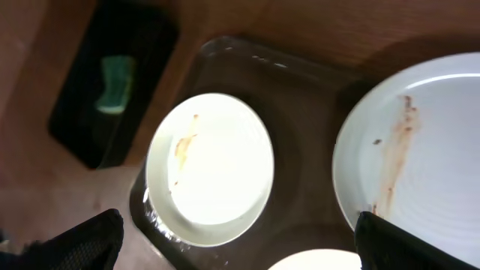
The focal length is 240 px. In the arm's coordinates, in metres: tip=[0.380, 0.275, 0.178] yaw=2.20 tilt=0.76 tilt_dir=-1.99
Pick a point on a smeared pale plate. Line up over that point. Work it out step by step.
Smeared pale plate: at (434, 150)
Going straight down, the gripper lands at: (312, 199)
Error right in the picture: about 0.107 m
Error up in the picture: about 0.045 m
Picture right, in the arm's axes = (cos(yaw), sin(yaw)) = (cos(2.20), sin(2.20)) = (-0.589, 0.808)
Picture up, in the arm's axes = (-sin(yaw), cos(yaw)) = (-0.808, -0.589)
Move = error right * picture right + error up * picture up = 0.107 * (-0.589, 0.808) + 0.045 * (-0.808, -0.589) = (-0.099, 0.060) m
New position = tip + move = (0.380, 0.275) + (-0.099, 0.060) = (0.281, 0.335) m
Length of the move = sqrt((-0.099)^2 + 0.060^2) = 0.116 m
Lined up already (within 0.02 m)? 0.116 >= 0.02, so no
